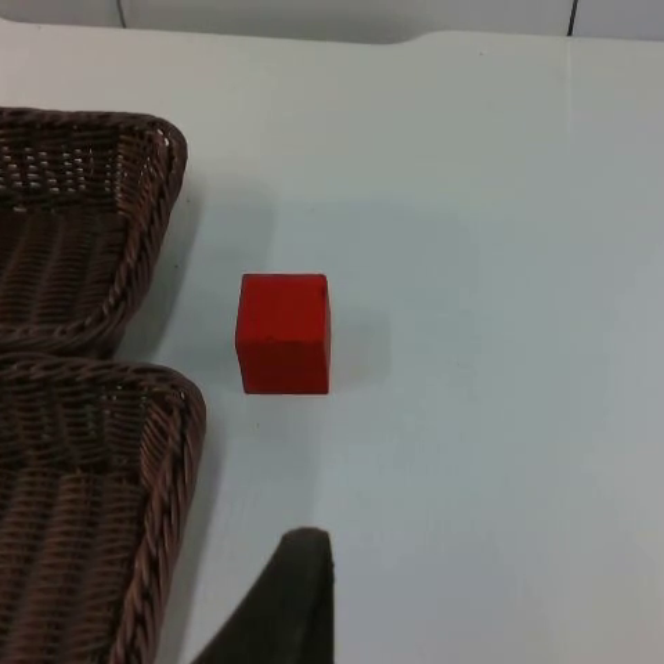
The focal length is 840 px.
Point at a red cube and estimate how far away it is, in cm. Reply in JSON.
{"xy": [284, 332], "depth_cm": 44.7}
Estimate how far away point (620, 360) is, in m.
0.498
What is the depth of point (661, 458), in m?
0.454
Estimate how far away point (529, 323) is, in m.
0.518
